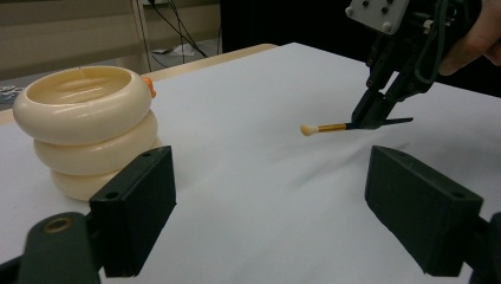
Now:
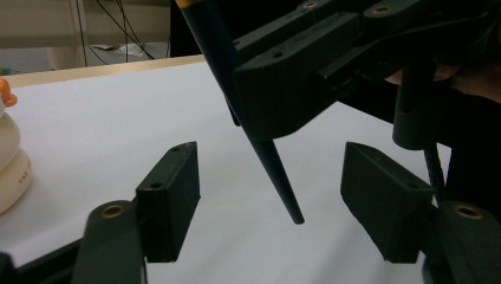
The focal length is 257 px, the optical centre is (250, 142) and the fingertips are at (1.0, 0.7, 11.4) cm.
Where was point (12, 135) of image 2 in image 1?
[151, 127]
